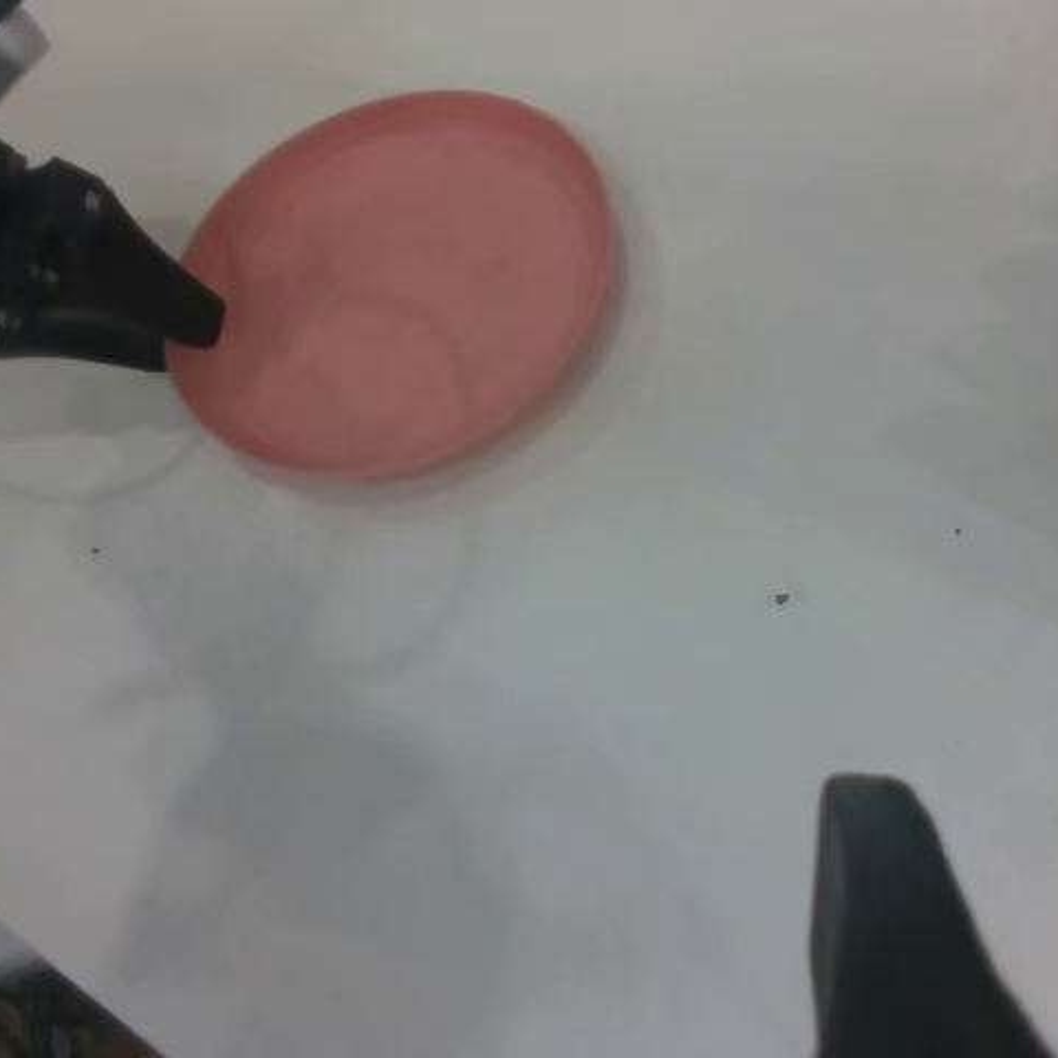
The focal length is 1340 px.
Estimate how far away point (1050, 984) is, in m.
0.401
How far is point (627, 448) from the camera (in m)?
0.534
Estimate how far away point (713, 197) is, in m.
0.584
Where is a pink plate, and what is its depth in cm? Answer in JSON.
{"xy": [408, 265], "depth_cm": 60.9}
